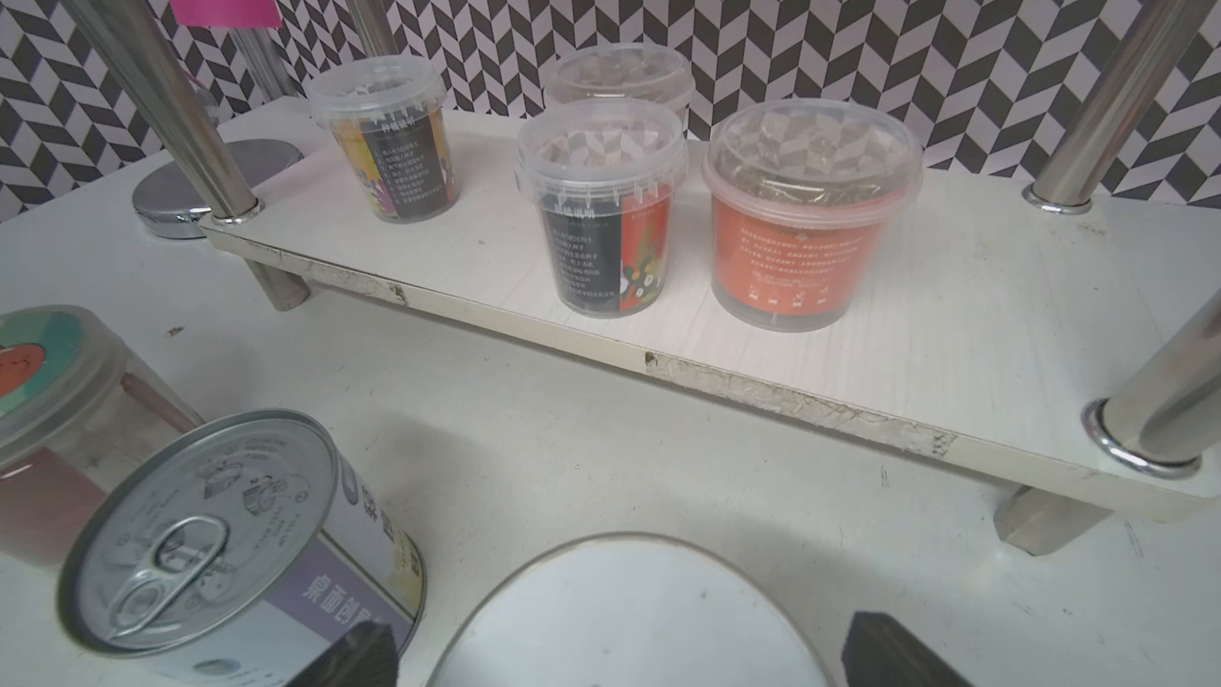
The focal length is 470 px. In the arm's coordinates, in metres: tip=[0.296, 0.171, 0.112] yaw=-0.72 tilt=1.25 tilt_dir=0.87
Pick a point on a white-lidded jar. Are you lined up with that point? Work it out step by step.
White-lidded jar: at (619, 668)
Going straight down, the gripper lands at: (616, 639)
Error right in the picture: about 0.000 m
Error up in the picture: about -0.005 m
Picture right, in the arm's axes = (cos(yaw), sin(yaw)) = (cos(-0.72), sin(-0.72)) = (0.752, -0.659)
Picture up, in the arm's axes = (-sin(yaw), cos(yaw)) = (0.659, 0.752)
Move = error right * picture right + error up * picture up = 0.000 * (0.752, -0.659) + (-0.005) * (0.659, 0.752) = (-0.003, -0.004) m
Goal = tip + move = (0.296, 0.171) + (-0.003, -0.004) = (0.293, 0.167) m
Distance to move = sqrt((-0.003)^2 + (-0.004)^2) = 0.005 m
Lined up (within 0.02 m)? 0.005 < 0.02, so yes
